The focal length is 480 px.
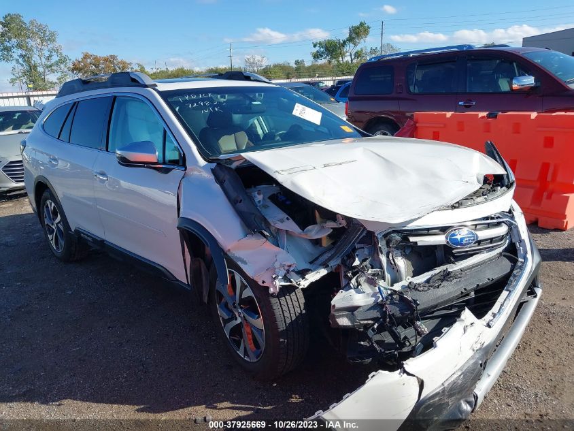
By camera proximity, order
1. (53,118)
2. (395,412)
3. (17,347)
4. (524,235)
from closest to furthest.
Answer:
(395,412) < (524,235) < (17,347) < (53,118)

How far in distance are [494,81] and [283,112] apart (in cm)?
478

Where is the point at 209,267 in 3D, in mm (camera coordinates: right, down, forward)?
(-509, 345, 3138)

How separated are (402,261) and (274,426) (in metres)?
1.13

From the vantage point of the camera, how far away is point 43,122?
5.37 metres

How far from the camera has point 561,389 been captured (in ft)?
8.95

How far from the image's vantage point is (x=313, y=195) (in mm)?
2453

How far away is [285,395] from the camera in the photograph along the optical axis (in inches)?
112

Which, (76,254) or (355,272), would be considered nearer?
(355,272)

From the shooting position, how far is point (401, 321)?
2262mm

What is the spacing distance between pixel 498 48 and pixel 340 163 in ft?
19.6

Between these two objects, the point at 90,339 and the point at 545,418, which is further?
the point at 90,339

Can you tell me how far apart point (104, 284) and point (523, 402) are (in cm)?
376

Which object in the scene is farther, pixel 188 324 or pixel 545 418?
pixel 188 324

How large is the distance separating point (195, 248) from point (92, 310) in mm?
1588

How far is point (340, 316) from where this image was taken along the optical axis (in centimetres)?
228

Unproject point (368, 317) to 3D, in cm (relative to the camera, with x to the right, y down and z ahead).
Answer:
(39, 48, 226)

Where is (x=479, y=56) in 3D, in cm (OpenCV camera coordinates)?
(305, -253, 756)

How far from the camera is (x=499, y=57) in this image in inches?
288

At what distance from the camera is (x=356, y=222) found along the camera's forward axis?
2518 millimetres

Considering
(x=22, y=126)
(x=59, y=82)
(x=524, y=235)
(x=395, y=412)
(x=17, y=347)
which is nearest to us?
(x=395, y=412)

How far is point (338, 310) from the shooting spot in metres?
2.29

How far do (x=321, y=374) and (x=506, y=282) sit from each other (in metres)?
1.24
